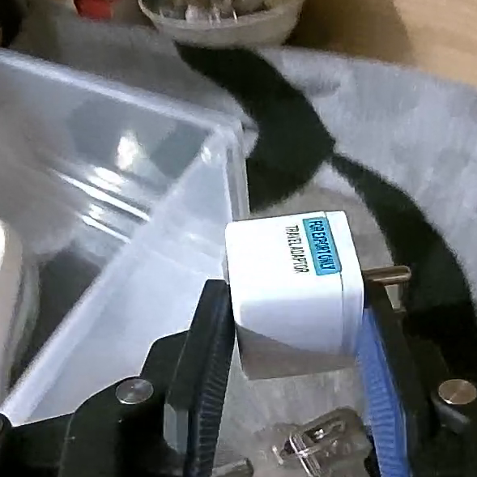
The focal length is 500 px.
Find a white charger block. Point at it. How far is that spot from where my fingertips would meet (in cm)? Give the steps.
Where the fingertips would meet: pixel (294, 315), depth ≈ 12.9 cm
White charger block: pixel (295, 281), depth ≈ 10.9 cm
Forward = object depth - fingertip depth = 10.9 - 12.9 = -2.0 cm
Right of the fingertips ≈ 0.0 cm
Down from the fingertips ≈ -1.3 cm
Straight-line distance = √(forward² + right² + down²) = √((-2.0)² + 0.0² + (-1.3)²) = 2.4 cm
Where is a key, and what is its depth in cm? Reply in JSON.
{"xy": [332, 445], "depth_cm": 15.5}
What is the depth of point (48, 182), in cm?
23.3
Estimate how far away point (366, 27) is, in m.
0.338
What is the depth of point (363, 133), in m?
0.255
